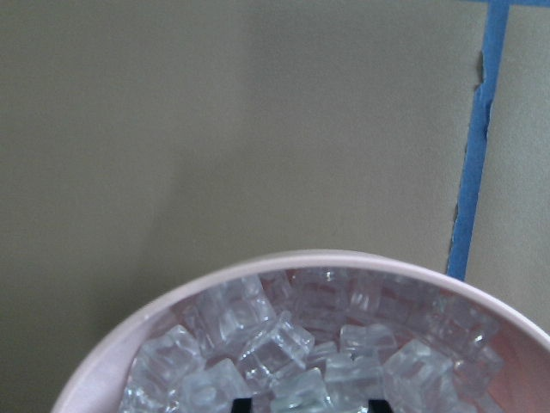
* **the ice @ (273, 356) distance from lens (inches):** 6.7
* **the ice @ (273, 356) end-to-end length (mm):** 34
